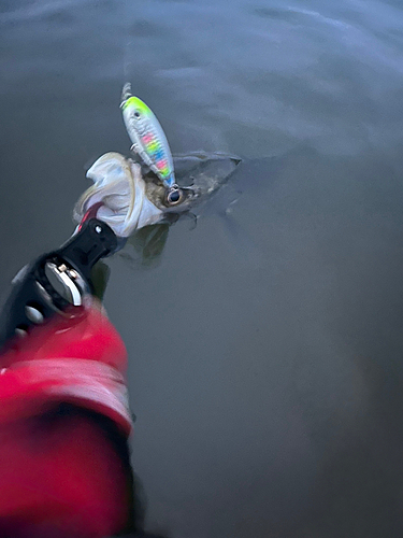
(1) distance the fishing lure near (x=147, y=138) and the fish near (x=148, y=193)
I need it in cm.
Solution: 4.8 centimeters
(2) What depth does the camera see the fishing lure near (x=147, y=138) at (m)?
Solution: 0.452 meters
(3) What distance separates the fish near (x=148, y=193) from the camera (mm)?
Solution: 469 millimeters
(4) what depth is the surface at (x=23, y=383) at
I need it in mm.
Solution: 290 millimeters
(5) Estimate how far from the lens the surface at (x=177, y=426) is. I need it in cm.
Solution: 37.4 centimeters
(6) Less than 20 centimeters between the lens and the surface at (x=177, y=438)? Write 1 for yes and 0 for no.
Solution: 0
